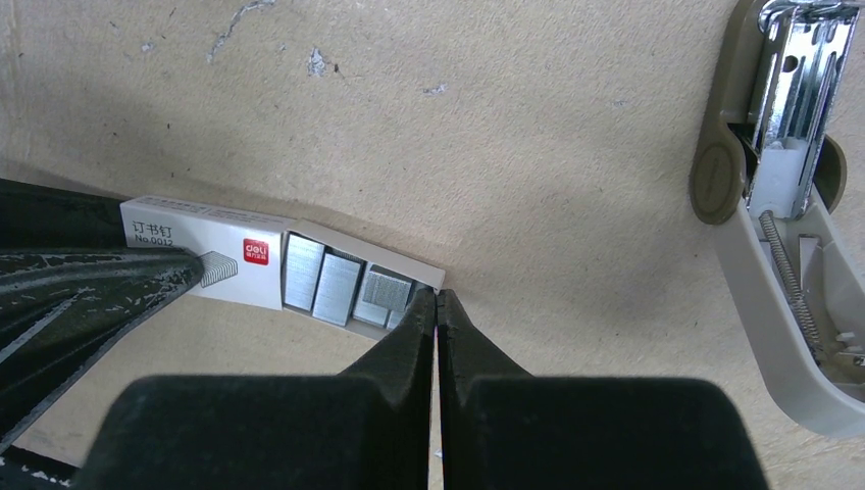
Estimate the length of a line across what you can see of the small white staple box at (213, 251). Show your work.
Physical size ≈ 5.2 cm
Opposite edges: (125, 237), (280, 263)
Apparent size = √((280 − 125)² + (263 − 237)²) = 157 px
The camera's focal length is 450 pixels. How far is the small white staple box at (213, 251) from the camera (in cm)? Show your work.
Distance = focal length × physical size ÷ apparent size = 450 × 5.2 ÷ 157 = 14.9 cm
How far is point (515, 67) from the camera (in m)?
0.130
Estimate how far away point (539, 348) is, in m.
0.170
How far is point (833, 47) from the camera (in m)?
0.107
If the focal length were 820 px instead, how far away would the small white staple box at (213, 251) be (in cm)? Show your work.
Distance = focal length × physical size ÷ apparent size = 820 × 5.2 ÷ 157 = 27.2 cm
